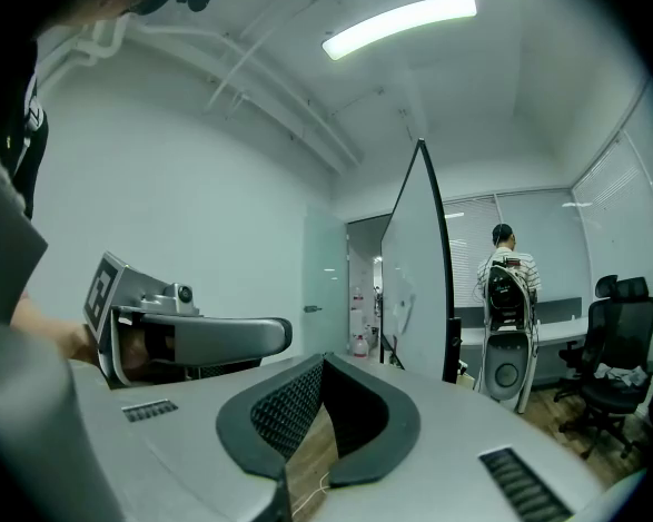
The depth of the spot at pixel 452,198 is 6.0ft.
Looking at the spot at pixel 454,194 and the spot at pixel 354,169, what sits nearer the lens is the spot at pixel 454,194.
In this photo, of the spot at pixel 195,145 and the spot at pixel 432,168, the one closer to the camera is the spot at pixel 432,168.
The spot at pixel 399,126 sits 6.8ft from the camera.
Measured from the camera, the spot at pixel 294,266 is 6.5ft away.
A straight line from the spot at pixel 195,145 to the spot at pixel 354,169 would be 7.8ft long.
